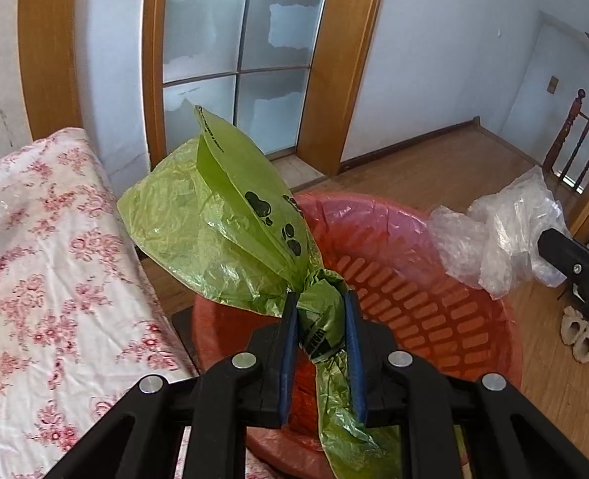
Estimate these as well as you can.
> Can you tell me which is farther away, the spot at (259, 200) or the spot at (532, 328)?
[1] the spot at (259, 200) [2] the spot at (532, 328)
2
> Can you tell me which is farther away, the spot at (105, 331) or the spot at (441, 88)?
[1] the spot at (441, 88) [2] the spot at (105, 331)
1
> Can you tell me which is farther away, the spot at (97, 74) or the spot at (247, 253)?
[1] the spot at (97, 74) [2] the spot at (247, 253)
1
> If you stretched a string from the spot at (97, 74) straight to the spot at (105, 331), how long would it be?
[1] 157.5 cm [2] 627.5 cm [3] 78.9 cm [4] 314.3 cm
3
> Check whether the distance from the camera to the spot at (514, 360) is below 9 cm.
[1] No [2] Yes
1
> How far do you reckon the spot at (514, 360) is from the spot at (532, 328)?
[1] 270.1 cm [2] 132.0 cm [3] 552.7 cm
2
